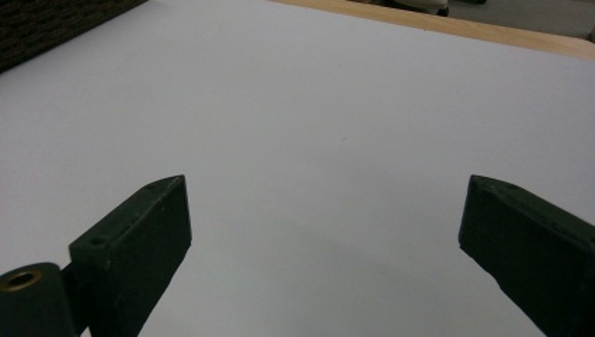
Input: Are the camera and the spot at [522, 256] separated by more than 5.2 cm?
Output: Yes
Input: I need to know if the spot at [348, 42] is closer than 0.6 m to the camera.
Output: Yes
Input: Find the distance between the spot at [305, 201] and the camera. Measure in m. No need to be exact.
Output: About 0.22 m
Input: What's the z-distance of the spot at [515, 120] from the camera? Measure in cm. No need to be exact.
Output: About 26 cm
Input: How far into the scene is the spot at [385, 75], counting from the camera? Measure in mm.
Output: About 316 mm
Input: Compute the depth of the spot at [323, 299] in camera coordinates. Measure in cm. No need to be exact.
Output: About 17 cm
